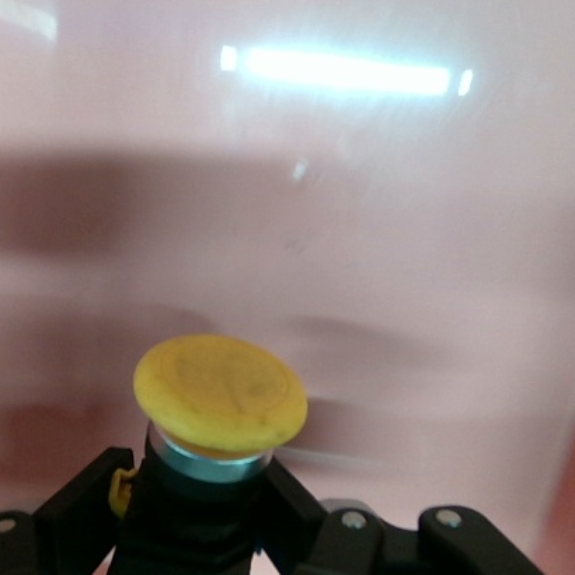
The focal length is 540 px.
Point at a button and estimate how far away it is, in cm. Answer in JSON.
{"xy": [216, 410], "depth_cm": 11.5}
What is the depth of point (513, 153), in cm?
16.0
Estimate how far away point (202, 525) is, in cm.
12.1
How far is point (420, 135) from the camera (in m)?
0.160
